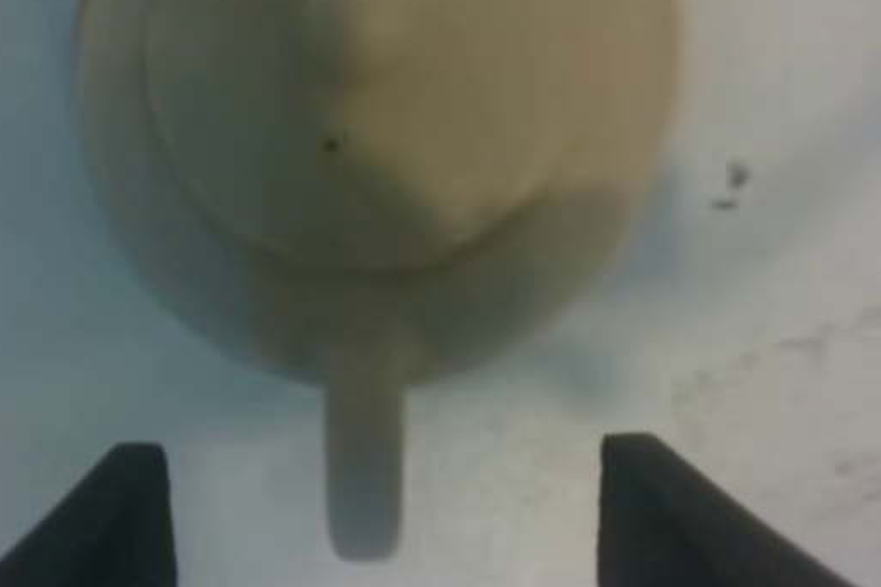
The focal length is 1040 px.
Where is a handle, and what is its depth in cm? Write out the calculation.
Position in the image: (364, 418)
Opposite edges: (326, 451), (402, 451)
Span in the image = 402 − 326 = 76 px
True span ≈ 1.5 cm
Distance from the camera = focal length × true span / span in the image = 1040 × 1.5 / 76 = 20.5 cm
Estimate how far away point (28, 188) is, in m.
0.20
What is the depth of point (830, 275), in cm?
19.8
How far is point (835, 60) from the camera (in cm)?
19.5
